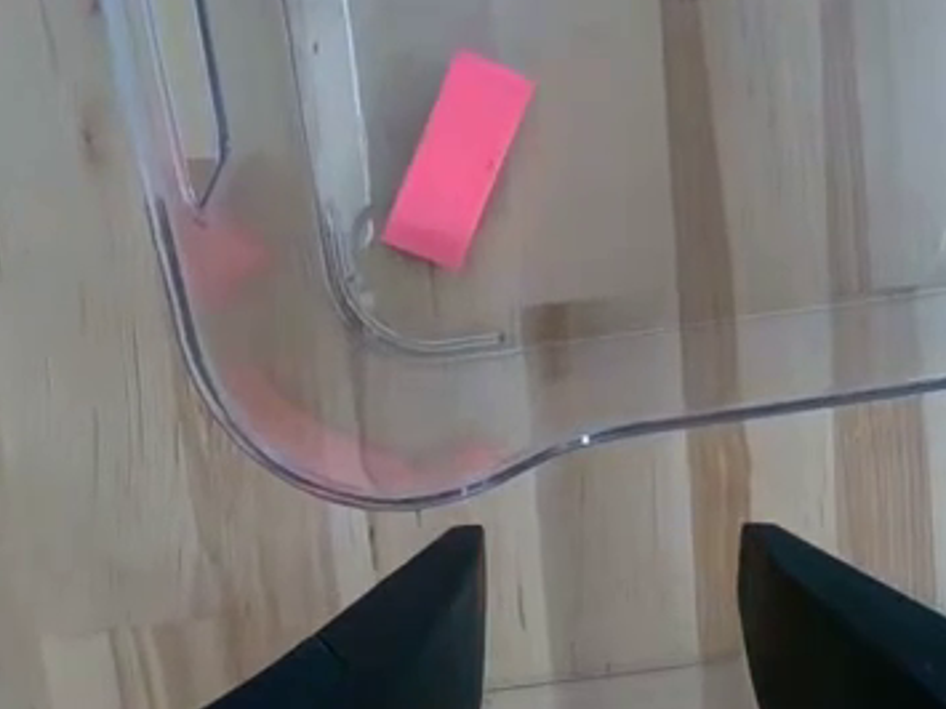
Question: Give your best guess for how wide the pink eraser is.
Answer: roughly 22 mm

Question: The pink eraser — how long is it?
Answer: That's around 53 mm.

